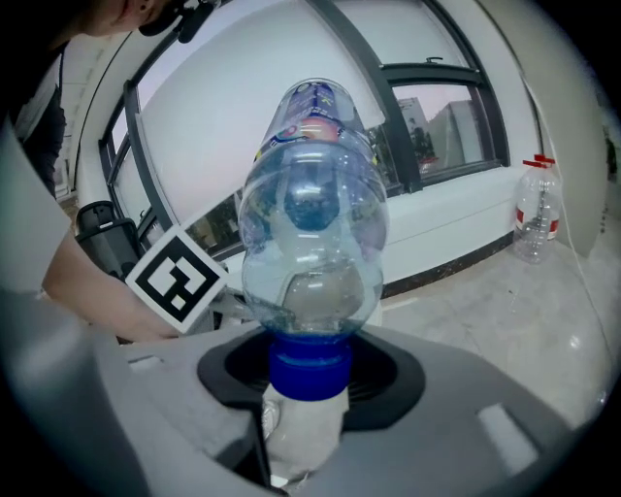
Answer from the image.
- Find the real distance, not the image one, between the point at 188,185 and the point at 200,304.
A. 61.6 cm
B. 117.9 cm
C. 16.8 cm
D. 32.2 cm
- B
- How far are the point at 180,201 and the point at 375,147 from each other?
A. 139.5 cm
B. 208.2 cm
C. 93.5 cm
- A
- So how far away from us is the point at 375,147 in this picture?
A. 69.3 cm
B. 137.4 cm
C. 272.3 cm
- A
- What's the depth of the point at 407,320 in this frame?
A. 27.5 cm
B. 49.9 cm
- B
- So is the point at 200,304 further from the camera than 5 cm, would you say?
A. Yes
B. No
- A
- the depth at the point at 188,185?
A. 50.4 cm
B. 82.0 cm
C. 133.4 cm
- B
